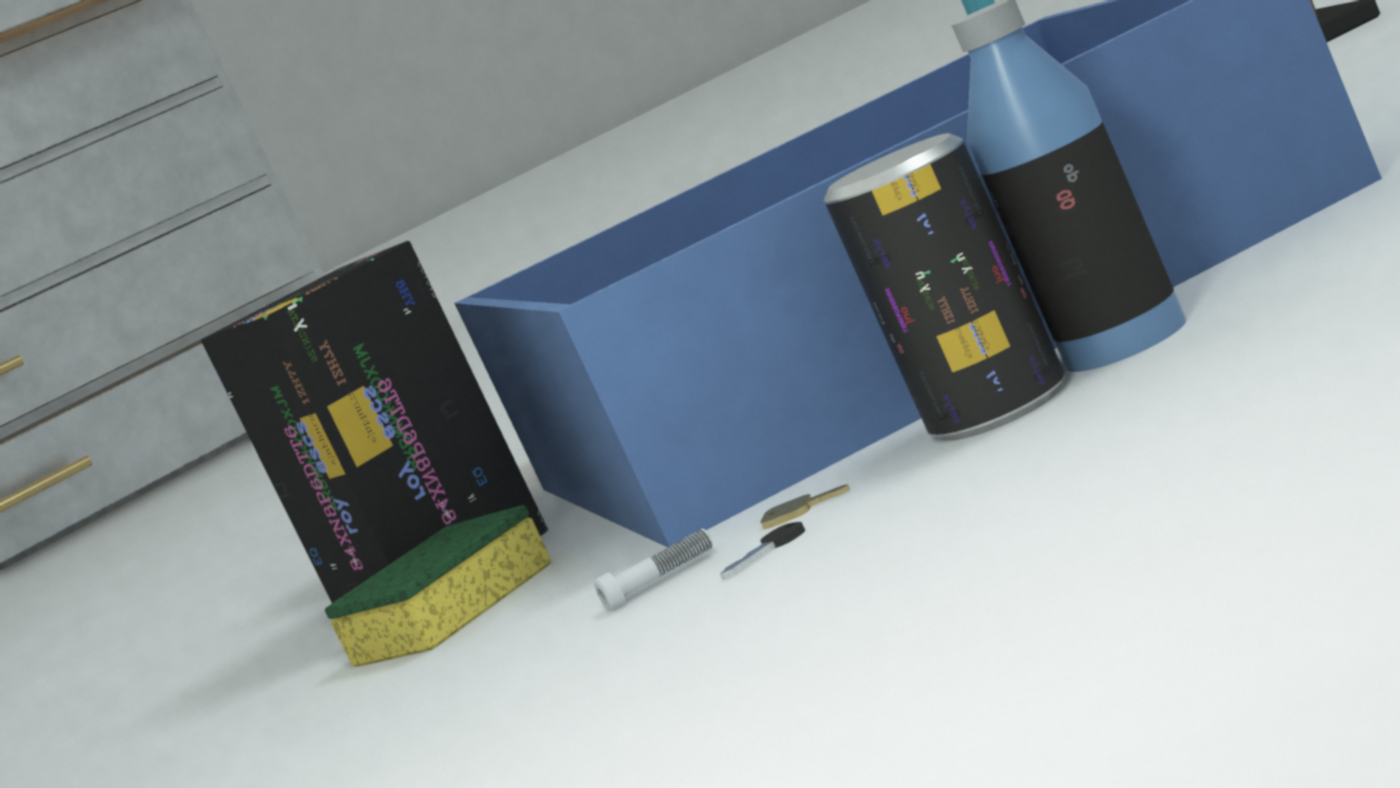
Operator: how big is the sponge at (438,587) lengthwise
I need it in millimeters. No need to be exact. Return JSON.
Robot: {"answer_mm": 110}
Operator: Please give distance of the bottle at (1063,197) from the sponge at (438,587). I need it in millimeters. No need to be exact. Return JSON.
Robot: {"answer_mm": 340}
